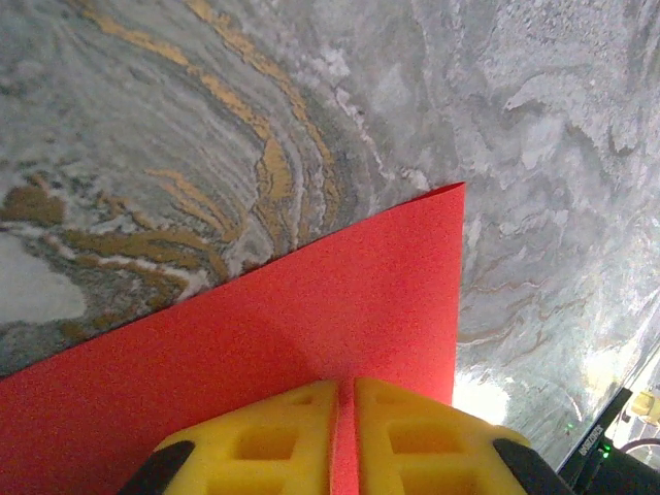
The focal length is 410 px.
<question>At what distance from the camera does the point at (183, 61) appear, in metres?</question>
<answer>~0.05 m</answer>
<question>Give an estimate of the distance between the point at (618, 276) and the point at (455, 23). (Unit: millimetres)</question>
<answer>~228 mm</answer>
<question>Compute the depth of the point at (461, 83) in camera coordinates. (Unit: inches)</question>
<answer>~3 in</answer>
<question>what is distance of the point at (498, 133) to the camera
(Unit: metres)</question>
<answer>~0.10 m</answer>
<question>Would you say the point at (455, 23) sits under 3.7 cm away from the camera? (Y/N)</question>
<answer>N</answer>
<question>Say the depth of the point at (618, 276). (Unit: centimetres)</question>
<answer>~24 cm</answer>
